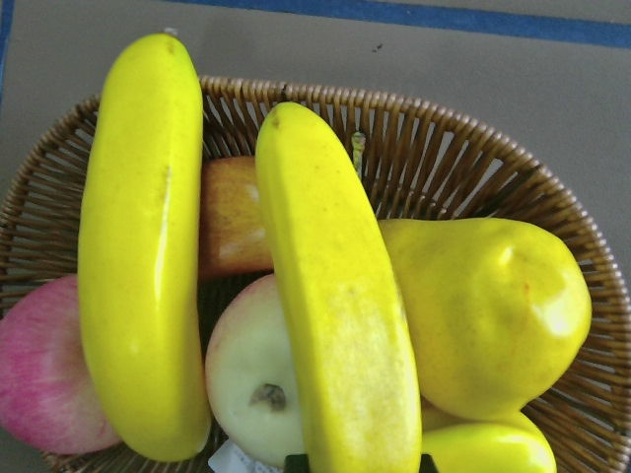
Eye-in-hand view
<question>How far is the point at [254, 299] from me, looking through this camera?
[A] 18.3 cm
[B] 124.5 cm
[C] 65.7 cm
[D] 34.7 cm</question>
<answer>[A]</answer>
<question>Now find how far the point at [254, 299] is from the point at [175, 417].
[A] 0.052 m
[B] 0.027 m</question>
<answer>[A]</answer>
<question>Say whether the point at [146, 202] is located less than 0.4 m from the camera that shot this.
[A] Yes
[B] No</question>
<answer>[A]</answer>
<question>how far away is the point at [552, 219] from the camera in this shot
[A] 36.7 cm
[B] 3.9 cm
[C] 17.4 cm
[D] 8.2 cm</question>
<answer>[C]</answer>
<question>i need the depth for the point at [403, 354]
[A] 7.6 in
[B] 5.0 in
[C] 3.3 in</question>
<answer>[B]</answer>
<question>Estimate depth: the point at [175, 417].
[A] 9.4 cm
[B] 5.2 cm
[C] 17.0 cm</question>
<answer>[C]</answer>
